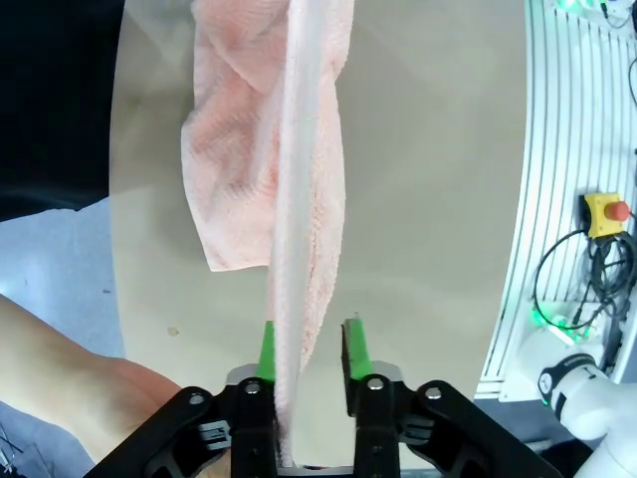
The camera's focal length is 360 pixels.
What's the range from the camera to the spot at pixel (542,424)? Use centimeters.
172.5 centimeters
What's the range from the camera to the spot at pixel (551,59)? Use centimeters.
51.4 centimeters
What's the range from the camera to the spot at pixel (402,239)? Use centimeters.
47.4 centimeters
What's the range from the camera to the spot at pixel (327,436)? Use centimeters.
56.2 centimeters
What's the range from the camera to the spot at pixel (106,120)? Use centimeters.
45.6 centimeters
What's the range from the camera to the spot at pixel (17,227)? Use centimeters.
149.0 centimeters
